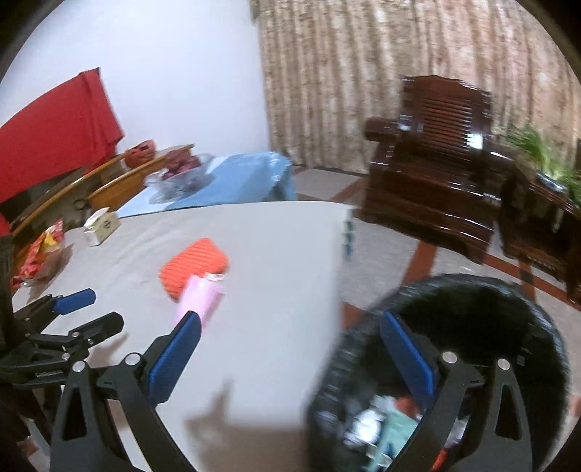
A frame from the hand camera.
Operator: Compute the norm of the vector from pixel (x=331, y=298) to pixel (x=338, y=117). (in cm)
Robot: Somewhere around 207.2 cm.
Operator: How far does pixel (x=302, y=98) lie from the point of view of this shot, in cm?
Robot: About 191.2 cm.
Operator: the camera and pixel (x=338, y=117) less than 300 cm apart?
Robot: Yep
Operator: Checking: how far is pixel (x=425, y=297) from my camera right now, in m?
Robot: About 0.224 m from the camera.
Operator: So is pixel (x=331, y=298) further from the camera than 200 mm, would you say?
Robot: Yep
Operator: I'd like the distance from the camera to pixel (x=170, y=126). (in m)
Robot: Approximately 1.471 m.
